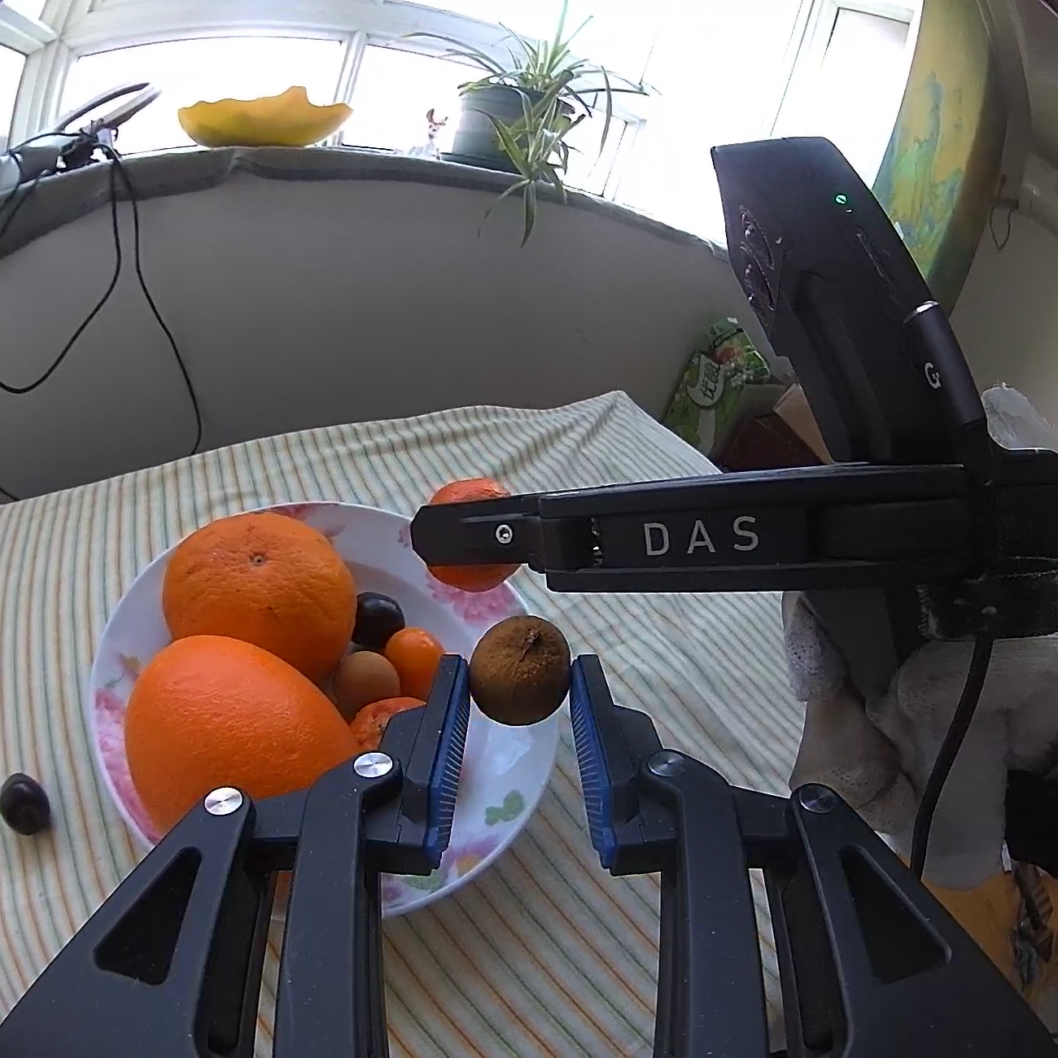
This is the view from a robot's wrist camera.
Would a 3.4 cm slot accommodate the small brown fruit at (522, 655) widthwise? Yes.
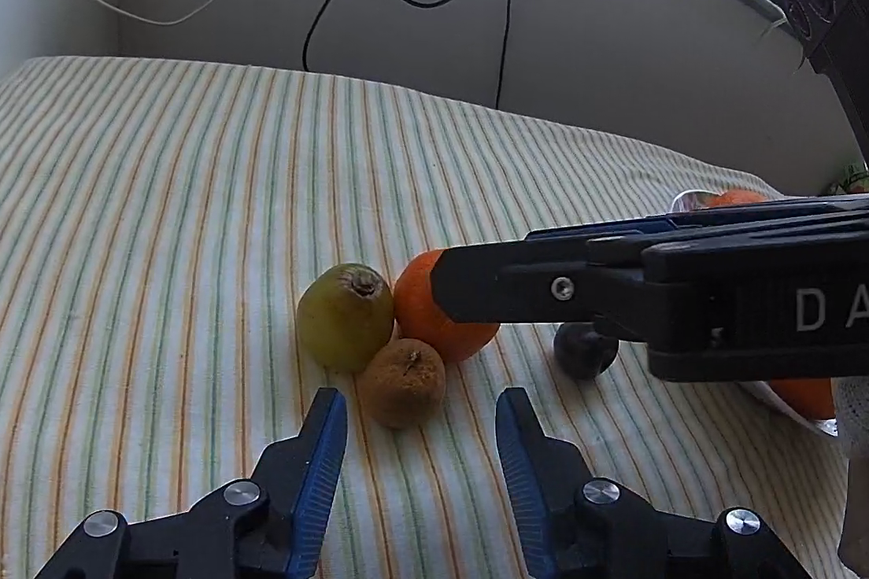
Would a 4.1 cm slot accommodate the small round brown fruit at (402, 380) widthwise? Yes.
